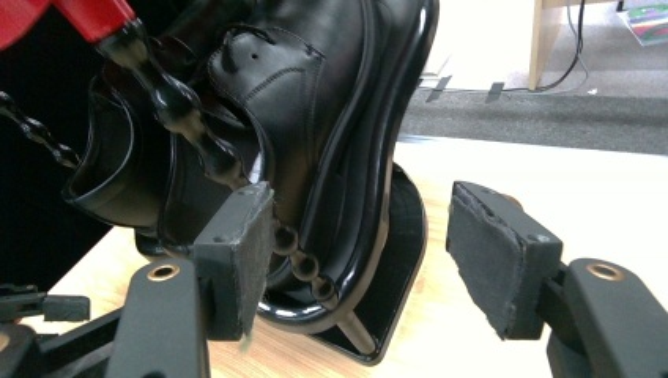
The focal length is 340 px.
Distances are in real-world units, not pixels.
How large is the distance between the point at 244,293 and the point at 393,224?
0.305 meters

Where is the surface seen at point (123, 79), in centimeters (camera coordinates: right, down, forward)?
(-15.7, -8.2, 25.5)

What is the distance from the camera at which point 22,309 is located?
321mm

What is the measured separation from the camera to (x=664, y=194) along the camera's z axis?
0.303m

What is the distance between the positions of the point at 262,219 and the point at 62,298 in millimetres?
359

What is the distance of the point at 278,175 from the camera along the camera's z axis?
0.657ft

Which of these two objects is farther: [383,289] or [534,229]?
[383,289]

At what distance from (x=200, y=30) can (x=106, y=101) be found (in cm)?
10.2

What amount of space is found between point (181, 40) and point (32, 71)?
3.075 feet

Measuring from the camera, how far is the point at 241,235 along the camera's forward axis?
7.2 centimetres

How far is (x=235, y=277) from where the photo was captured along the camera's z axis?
0.069m

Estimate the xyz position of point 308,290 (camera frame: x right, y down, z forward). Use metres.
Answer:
(-0.017, 0.069, 0.233)

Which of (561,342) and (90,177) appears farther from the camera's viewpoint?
(90,177)

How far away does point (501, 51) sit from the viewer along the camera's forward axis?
1.670 meters

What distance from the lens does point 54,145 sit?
0.288 meters

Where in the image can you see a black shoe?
(284, 101)

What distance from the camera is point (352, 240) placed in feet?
0.753

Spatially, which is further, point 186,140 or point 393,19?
point 393,19
